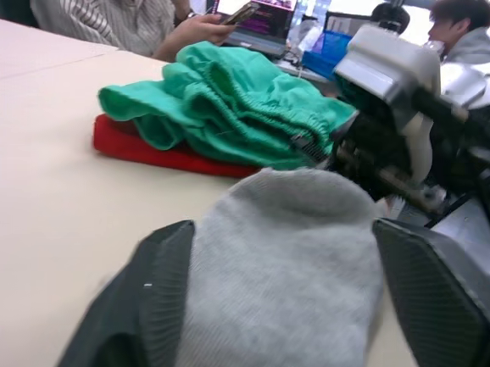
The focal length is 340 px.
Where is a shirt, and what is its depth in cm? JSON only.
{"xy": [135, 25], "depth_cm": 85.7}
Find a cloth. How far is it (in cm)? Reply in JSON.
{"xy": [286, 275], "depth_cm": 12.1}
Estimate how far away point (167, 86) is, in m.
0.260
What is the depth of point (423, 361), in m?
0.069
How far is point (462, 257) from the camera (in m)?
0.068
